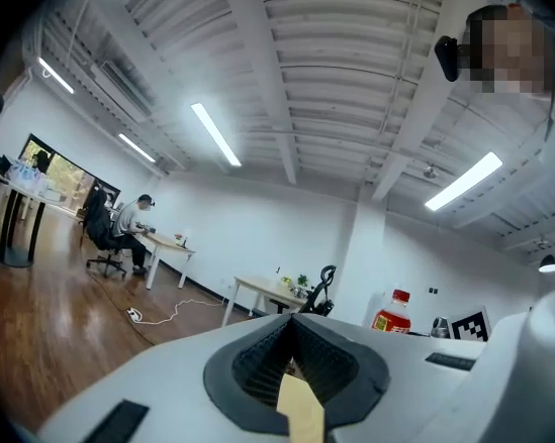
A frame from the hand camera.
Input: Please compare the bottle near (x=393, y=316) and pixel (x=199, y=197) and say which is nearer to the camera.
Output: the bottle near (x=393, y=316)
